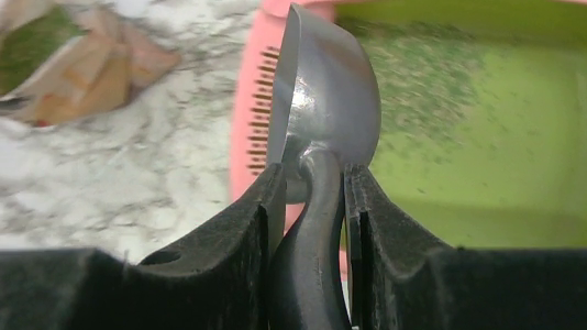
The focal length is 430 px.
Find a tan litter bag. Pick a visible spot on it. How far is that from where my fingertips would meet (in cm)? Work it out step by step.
Where the fingertips would meet: at (316, 169), depth: about 14.9 cm
Tan litter bag: at (64, 59), depth: about 38.1 cm
Forward = object depth - fingertip depth = 38.1 - 14.9 = 23.2 cm
Right of the fingertips: about -23.5 cm
Down from the fingertips: about -6.8 cm
Total distance = sqrt(forward^2 + right^2 + down^2) = sqrt(23.2^2 + (-23.5)^2 + (-6.8)^2) = 33.7 cm
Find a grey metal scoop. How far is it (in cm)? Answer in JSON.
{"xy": [325, 111], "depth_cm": 15.5}
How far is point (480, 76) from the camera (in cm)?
45.3
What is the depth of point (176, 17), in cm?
53.6
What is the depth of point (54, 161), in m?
0.560
